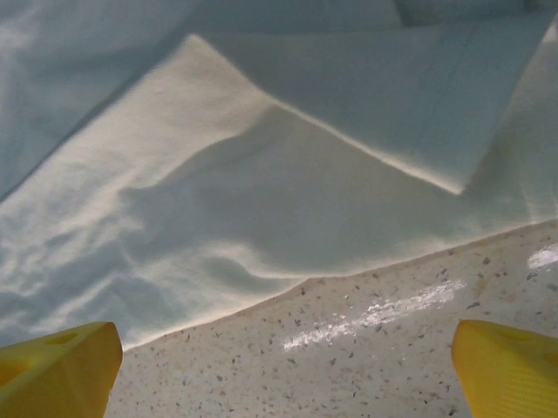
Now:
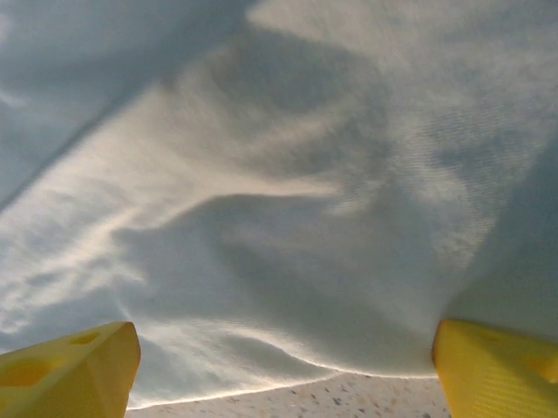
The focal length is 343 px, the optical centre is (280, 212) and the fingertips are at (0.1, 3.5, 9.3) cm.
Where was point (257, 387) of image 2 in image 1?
[228, 305]
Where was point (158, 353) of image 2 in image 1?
[153, 291]
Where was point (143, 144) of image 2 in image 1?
[141, 119]
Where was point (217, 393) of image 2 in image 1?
[200, 317]
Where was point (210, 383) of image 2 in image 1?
[193, 308]
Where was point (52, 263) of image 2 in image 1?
[68, 224]
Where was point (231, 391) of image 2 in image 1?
[209, 313]
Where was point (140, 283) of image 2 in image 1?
[142, 231]
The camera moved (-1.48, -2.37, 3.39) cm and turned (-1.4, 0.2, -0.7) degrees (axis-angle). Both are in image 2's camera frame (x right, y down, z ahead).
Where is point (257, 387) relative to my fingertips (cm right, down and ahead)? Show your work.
In image 1: (228, 305)
Lens distortion: small
Without the rotation = (228, 305) rotated by (1.4, -0.2, 0.7) degrees = (226, 295)
Disparity in y = 295 - 387 = -92 px
Pixels from centre = 295 - 212 = 83 px
Depth = (focal length * move down - pixels from centre * move ahead) / disparity = (343 * (-2.37) - 83 * 3.39) / (-92) = (-812.91 - 281.37) / (-92) = -1094.28 / (-92) = 11.9 cm
Right of the camera = (x - centre x) * depth / focal length = (257 - 280) * 11.9 / 343 = -0.8 cm
Down from the camera = (y - centre y) * depth / focal length = (387 - 212) * 11.9 / 343 = 6.1 cm
From the fingertips = (right, down, depth) - fingertips = (-0.8, 6.1, 11.9) - (0.1, 3.5, 9.3) = (-0.9, 2.6, 2.6) cm
Is that point where the fingertips would close? no
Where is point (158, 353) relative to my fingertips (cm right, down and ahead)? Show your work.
In image 1: (153, 291)
Lens distortion: small
Without the rotation = (153, 291) rotated by (1.4, -0.2, 0.7) degrees = (151, 281)
Disparity in y = 281 - 353 = -72 px
Pixels from centre = 281 - 212 = 69 px
Depth = (focal length * move down - pixels from centre * move ahead) / disparity = (343 * (-2.37) - 69 * 3.39) / (-72) = (-812.91 - 233.91) / (-72) = -1046.82 / (-72) = 14.5 cm
Right of the camera = (x - centre x) * depth / focal length = (158 - 280) * 14.5 / 343 = -5.2 cm
Down from the camera = (y - centre y) * depth / focal length = (353 - 212) * 14.5 / 343 = 6.0 cm
From the fingertips = (right, down, depth) - fingertips = (-5.2, 6.0, 14.5) - (0.1, 3.5, 9.3) = (-5.3, 2.5, 5.2) cm
Is that point where the fingertips would close? no
